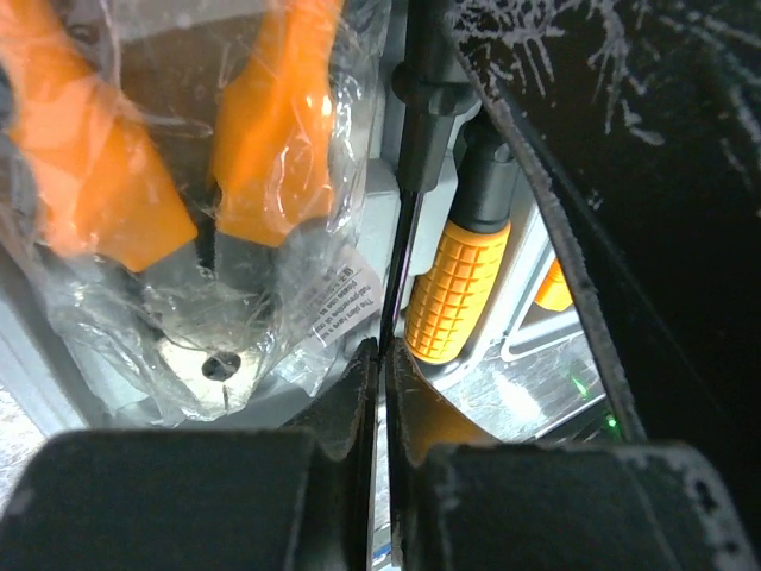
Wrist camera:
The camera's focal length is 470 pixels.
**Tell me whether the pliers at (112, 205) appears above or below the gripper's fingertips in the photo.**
Above

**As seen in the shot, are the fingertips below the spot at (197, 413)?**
No

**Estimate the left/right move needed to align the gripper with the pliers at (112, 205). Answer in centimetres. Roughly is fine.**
Left 4 centimetres

